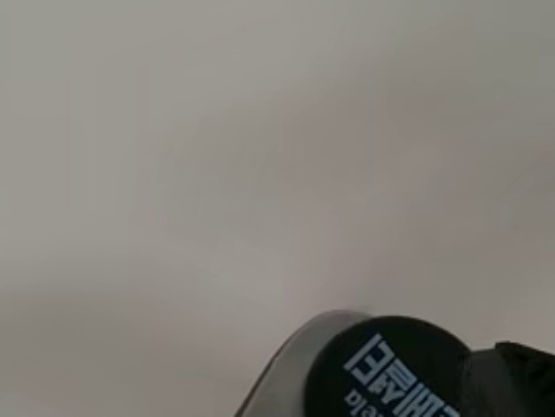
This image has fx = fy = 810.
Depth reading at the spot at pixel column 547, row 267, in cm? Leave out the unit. 34.6
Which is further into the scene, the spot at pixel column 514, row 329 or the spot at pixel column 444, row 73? spot at pixel column 444, row 73
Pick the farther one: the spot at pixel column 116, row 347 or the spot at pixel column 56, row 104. spot at pixel column 56, row 104
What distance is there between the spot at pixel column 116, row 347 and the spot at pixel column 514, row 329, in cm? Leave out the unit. 16.5
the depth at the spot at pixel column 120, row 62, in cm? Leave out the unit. 38.6
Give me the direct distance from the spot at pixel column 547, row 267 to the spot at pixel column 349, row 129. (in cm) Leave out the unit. 10.7
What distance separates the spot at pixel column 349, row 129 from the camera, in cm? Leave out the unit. 37.4
